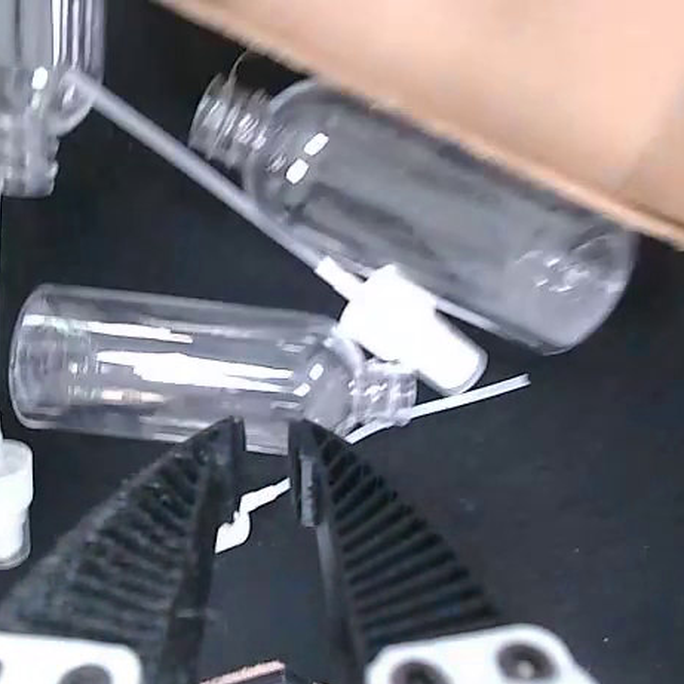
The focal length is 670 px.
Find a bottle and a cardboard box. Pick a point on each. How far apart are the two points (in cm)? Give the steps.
Bottle: pixel (371, 192), depth ~ 19.3 cm
Cardboard box: pixel (646, 110), depth ~ 18.4 cm
Difference in the image plane ~ 7.6 cm
Depth difference = 19.3 - 18.4 = 0.9 cm
Distance = sqrt(difference in the image plane**2 + depth difference**2) = sqrt(7.6**2 + 0.9**2) = 7.7 cm
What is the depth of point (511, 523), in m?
0.24
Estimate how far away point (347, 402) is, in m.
0.20
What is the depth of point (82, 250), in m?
0.21
